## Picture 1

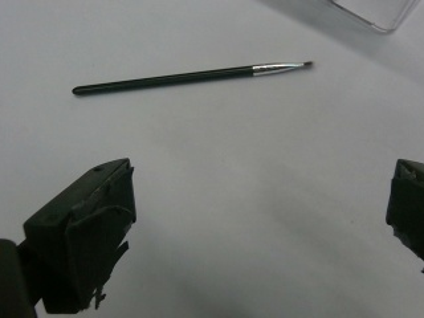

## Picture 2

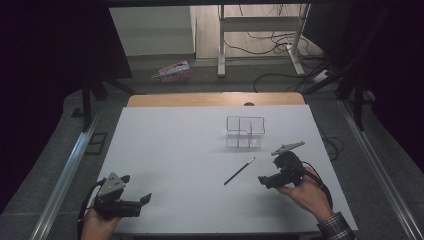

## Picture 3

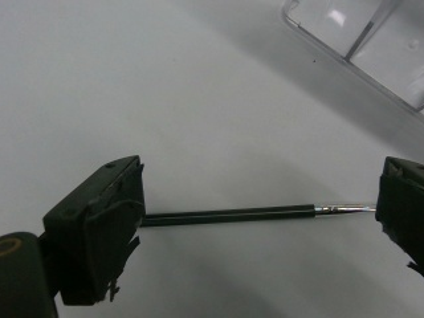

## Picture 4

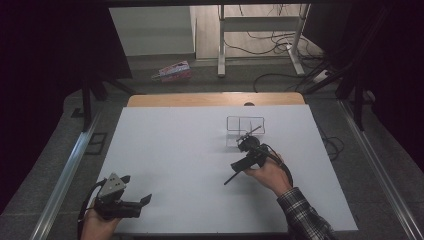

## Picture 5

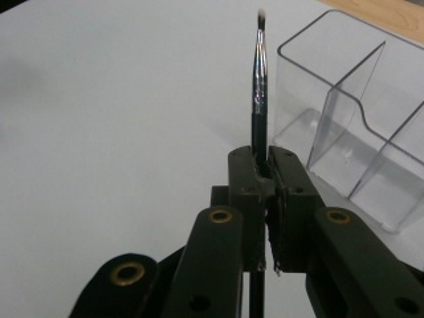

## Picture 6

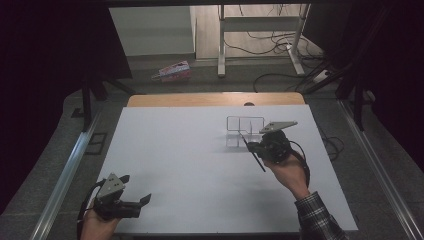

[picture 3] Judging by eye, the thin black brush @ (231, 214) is 136 mm from the camera.
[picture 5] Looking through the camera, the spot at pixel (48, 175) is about 278 mm away.
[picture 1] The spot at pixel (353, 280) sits 139 mm from the camera.
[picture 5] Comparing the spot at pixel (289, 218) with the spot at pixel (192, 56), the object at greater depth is the spot at pixel (192, 56).
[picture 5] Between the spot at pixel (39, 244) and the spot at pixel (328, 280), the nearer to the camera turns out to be the spot at pixel (328, 280).
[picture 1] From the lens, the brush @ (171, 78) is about 181 mm away.
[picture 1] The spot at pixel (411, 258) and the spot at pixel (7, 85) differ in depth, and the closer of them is the spot at pixel (411, 258).
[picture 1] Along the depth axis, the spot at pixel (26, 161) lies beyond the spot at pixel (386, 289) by 50 mm.
